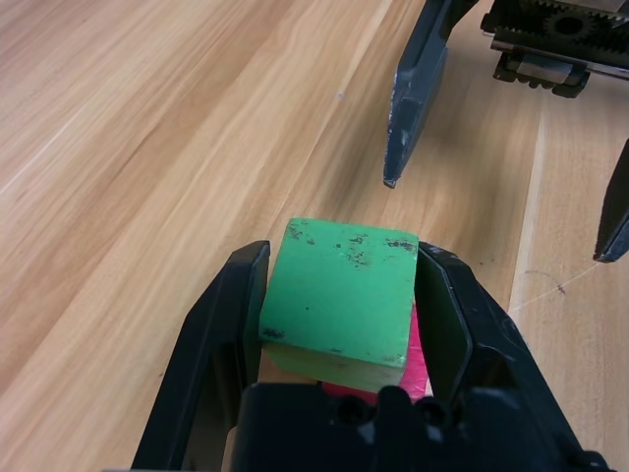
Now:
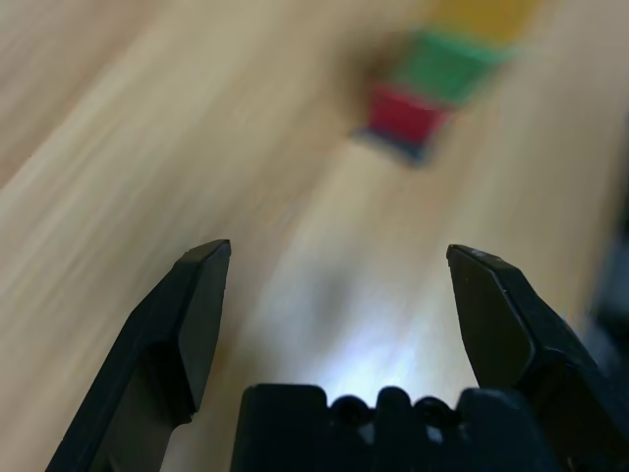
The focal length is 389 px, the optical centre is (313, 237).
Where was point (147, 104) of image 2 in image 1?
[75, 395]
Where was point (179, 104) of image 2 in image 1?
[111, 389]
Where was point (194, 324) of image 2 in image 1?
on the gripper
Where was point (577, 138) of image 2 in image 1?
[625, 354]
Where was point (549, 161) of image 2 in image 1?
[595, 397]
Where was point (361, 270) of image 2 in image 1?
out of view
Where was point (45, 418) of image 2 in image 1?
out of view
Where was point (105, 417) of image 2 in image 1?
on the gripper
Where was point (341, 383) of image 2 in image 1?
out of view
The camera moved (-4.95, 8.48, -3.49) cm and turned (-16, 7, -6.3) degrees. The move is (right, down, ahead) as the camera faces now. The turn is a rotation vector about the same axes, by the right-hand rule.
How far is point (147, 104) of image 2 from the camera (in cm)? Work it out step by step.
Match in image 1: (75, 395)
Lens distortion: small
Corrected for the turn = (75, 395) rotated by (16, -7, 6.3) degrees = (12, 257)
Shift in y = 257 - 104 = 153 px
Pixels from centre = 257 - 237 = 20 px
Depth = (focal length * move down - pixels from centre * move ahead) / shift = (389 * 8.48 - 20 * (-3.49)) / 153 = (3298.72 - (-69.8)) / 153 = 3368.52 / 153 = 22.0 cm
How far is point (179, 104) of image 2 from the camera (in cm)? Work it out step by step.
Match in image 1: (111, 389)
Lens distortion: small
Corrected for the turn = (111, 389) rotated by (16, -7, 6.3) degrees = (51, 255)
Shift in y = 255 - 104 = 151 px
Pixels from centre = 255 - 237 = 18 px
Depth = (focal length * move down - pixels from centre * move ahead) / shift = (389 * 8.48 - 18 * (-3.49)) / 151 = (3298.72 - (-62.82)) / 151 = 3361.54 / 151 = 22.3 cm
